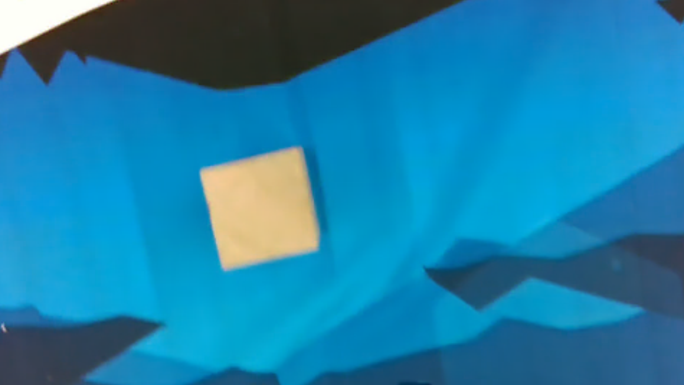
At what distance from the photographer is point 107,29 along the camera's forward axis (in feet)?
1.397

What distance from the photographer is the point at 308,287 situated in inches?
17.23

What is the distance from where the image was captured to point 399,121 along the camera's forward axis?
431 millimetres

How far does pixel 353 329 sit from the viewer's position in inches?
17.32

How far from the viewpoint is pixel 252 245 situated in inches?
14.85

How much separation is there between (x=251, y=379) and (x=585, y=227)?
9.81 inches

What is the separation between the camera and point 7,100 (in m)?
0.428

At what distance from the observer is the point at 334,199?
433 millimetres

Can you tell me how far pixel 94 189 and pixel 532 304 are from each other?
304 mm

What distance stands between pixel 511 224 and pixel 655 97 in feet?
0.406

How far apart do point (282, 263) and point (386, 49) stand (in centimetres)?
15.6

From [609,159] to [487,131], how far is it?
0.273 ft

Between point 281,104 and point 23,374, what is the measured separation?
25.5cm

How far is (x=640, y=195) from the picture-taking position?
1.427 feet

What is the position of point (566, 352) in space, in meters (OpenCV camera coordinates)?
(0.154, 0.110, 0.442)

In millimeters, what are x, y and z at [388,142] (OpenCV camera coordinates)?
(30, -33, 431)

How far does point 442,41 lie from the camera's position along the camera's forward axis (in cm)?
42.8

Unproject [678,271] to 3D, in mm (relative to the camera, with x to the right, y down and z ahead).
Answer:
(227, 54, 438)
